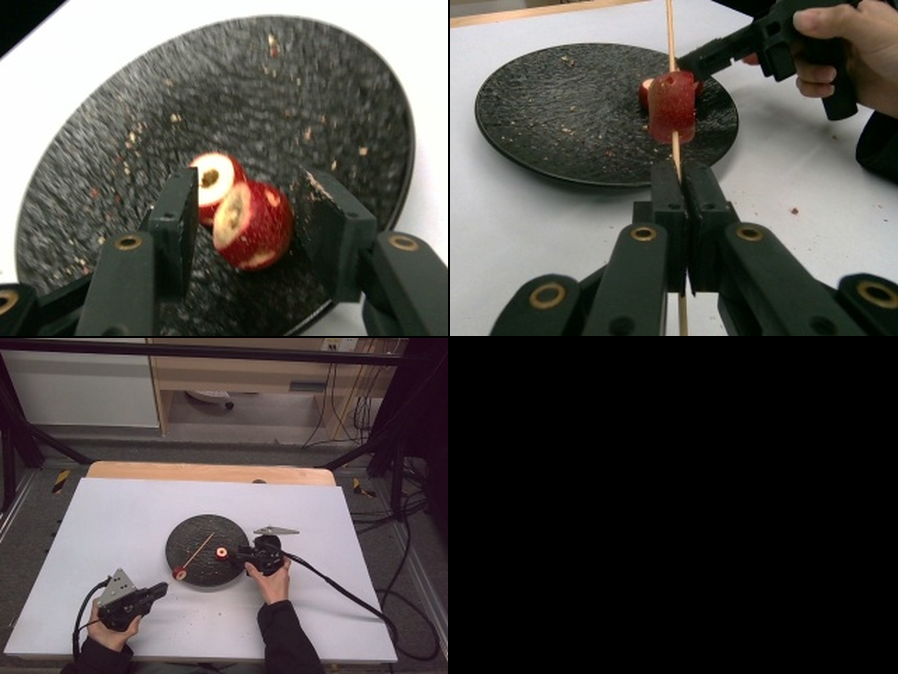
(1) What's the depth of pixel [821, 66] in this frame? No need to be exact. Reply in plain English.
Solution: The z-distance from the camera to pixel [821, 66] is 25 centimeters.
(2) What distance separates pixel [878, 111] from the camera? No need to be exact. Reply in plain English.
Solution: Pixel [878, 111] is at a depth of 27 centimeters.
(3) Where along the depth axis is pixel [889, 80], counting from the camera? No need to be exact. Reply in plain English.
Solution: Pixel [889, 80] has a depth from the camera of 24 centimeters.
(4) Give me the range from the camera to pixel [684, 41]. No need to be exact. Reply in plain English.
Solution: The distance from the camera to pixel [684, 41] comes out to 43 centimeters.
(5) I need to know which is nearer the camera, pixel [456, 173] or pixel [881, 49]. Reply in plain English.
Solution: The nearer to the camera, of pixel [456, 173] and pixel [881, 49], is pixel [456, 173].
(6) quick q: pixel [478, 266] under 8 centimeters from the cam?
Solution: No
